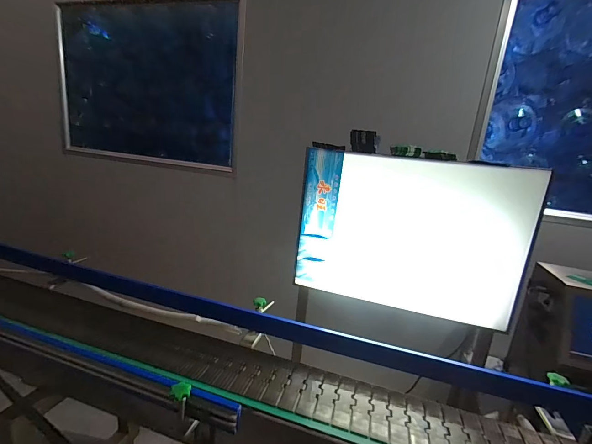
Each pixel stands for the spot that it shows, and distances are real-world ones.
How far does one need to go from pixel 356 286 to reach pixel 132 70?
2.019m

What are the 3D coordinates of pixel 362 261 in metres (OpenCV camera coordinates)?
(0.259, 0.153, 1.162)

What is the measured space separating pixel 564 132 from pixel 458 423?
144.7 centimetres

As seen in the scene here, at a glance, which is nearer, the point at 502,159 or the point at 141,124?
the point at 502,159

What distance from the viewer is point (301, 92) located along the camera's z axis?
145.5 cm

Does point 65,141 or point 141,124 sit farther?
point 141,124

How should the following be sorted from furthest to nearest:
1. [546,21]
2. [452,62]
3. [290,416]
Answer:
[546,21] → [452,62] → [290,416]

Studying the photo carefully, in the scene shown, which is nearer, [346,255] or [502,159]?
[346,255]

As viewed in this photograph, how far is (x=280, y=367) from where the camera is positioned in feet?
2.511

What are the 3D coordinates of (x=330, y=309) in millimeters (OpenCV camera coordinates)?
(140, 357, 1222)

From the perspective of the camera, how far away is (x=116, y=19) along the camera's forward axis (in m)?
1.861

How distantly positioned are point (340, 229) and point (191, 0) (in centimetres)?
151.0

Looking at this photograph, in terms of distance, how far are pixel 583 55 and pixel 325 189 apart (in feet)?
4.428

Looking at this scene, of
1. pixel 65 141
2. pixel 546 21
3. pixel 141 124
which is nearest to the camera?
pixel 546 21

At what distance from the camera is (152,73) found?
195.7 cm

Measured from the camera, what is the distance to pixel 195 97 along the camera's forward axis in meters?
1.934

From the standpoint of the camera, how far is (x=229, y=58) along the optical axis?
1712mm

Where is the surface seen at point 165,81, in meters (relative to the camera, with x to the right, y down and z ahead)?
(-0.852, -0.911, 1.957)

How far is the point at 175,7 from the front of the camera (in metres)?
1.673

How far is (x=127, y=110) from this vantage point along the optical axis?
2.147m

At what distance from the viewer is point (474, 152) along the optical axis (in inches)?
46.36

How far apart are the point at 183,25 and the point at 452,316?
199.7 centimetres

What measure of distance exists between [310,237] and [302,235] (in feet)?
0.104
